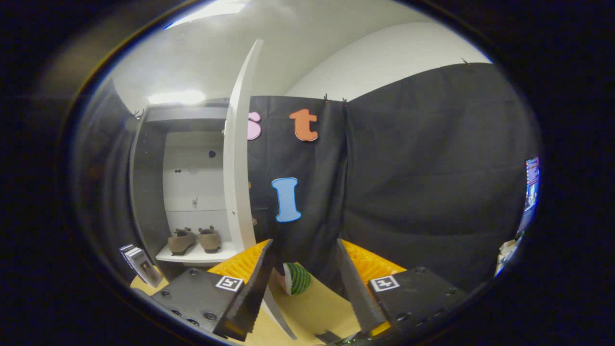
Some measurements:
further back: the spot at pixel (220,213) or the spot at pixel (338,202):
the spot at pixel (338,202)
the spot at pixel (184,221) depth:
559 mm
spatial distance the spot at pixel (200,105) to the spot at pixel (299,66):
1993 mm
